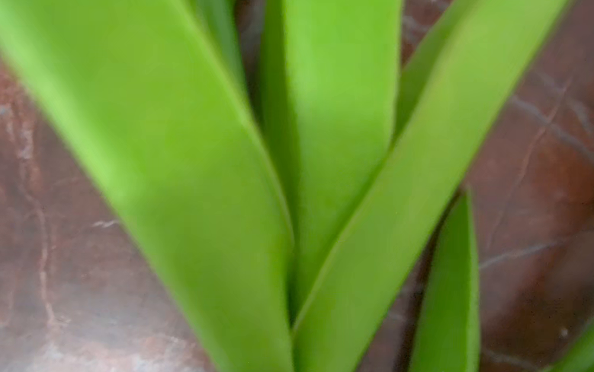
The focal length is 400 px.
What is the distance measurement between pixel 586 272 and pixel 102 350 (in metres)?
0.121

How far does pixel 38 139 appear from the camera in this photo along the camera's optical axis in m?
0.093

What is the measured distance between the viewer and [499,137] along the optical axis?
9.7 cm

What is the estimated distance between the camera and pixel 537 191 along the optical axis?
3.89 inches

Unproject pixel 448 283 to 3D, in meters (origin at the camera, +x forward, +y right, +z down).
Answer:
(0.095, 0.034, 0.021)

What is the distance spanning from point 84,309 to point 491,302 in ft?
0.331

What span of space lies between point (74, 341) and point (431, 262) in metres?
0.091

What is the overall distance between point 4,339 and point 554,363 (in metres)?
0.138

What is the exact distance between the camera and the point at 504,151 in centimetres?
9.7

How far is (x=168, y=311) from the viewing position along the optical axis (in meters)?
0.100

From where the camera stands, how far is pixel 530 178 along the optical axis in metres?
0.098

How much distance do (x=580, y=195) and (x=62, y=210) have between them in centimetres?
12.6

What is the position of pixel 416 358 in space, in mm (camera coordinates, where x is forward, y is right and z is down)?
(99, 28, 38)

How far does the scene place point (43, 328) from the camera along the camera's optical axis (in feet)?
0.329

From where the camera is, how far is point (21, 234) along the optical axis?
0.317 ft

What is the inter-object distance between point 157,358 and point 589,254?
110 mm

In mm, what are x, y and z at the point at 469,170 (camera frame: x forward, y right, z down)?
(97, 41, -4)

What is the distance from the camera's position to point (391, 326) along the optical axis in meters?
0.102
